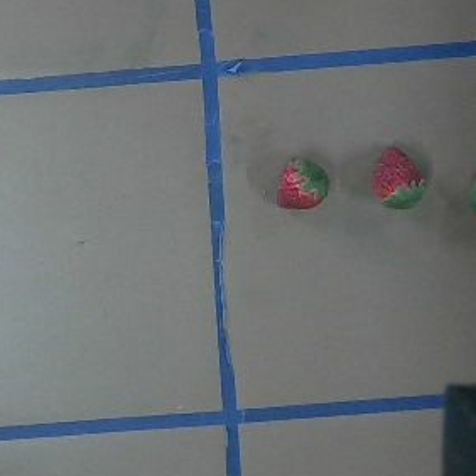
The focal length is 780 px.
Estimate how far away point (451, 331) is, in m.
0.53
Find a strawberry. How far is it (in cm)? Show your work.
Location: (399, 183)
Opposite edges: (378, 162), (418, 202)
Apparent span = √((418 - 378)² + (202 - 162)²) = 57 px
Physical span ≈ 3.4 cm
Depth = focal length · physical span / apparent span = 780 · 3.4 / 57 = 46.5 cm
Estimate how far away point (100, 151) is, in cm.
52.2
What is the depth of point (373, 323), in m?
0.53
